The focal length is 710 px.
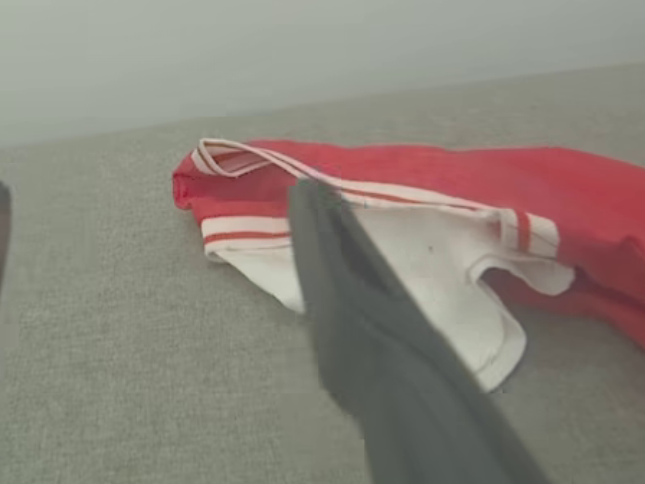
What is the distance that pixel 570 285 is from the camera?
0.28 m

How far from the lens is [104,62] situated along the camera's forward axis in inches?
22.72

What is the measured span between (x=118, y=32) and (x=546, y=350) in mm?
437

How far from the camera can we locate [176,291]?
30.1cm

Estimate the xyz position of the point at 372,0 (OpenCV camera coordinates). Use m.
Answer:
(0.043, -0.204, 0.596)

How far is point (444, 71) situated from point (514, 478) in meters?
0.61

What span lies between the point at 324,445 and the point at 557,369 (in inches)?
3.37

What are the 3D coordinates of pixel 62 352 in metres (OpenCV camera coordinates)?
(-0.103, 0.045, 0.274)

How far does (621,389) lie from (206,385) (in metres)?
0.14

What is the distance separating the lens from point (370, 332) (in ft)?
0.26

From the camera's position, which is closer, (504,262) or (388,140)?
(504,262)

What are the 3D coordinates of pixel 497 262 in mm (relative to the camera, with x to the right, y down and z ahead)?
(59, 6, 263)

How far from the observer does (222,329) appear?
11.16 inches

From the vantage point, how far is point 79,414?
25.0 cm

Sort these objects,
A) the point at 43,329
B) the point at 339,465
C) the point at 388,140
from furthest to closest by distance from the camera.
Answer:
1. the point at 388,140
2. the point at 43,329
3. the point at 339,465

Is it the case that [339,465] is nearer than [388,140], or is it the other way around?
[339,465]

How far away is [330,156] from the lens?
0.32 meters

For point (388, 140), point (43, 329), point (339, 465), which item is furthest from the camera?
point (388, 140)

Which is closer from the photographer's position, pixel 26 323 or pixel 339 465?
pixel 339 465

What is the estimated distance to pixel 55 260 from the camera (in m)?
0.32

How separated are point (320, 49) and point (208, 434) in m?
0.44

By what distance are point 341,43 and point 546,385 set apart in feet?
1.37

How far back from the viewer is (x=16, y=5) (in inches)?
21.02
